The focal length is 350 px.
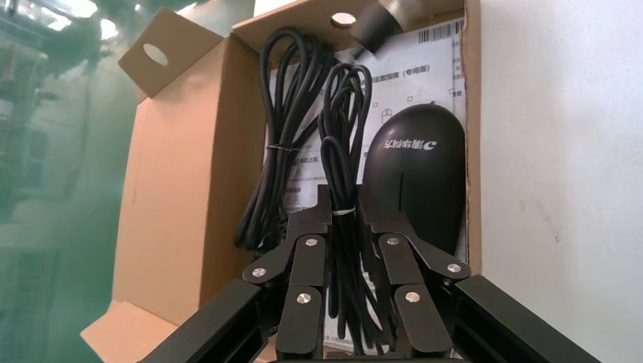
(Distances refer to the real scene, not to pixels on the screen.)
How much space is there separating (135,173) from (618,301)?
0.410 metres

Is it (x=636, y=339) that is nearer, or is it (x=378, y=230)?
(x=378, y=230)

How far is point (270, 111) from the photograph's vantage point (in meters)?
0.264

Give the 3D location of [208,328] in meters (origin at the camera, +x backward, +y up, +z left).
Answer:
(-0.087, -0.037, 0.028)

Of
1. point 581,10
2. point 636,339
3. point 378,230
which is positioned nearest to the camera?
point 378,230

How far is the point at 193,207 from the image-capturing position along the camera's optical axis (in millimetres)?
272

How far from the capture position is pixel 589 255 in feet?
0.599

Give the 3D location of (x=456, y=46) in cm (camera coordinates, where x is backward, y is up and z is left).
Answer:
(-24.4, 9.3, -9.3)

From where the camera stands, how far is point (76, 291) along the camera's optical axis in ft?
1.525

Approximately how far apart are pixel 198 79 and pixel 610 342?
328 mm

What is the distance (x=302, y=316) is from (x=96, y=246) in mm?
478

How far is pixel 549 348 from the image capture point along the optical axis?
0.258 ft

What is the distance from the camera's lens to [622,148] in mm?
186

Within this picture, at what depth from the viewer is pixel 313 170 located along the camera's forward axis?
0.287m

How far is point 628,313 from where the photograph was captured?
0.557 ft

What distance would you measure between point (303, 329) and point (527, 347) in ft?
0.171

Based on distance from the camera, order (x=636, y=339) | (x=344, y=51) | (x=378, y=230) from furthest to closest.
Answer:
(x=344, y=51), (x=636, y=339), (x=378, y=230)

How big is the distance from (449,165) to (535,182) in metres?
0.055

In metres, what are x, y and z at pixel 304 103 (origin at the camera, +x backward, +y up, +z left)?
(-0.267, 0.059, 0.013)

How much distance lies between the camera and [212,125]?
27.1 centimetres

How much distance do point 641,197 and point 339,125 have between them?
0.517 ft

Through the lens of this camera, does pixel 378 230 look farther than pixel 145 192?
No

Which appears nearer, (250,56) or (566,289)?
(566,289)
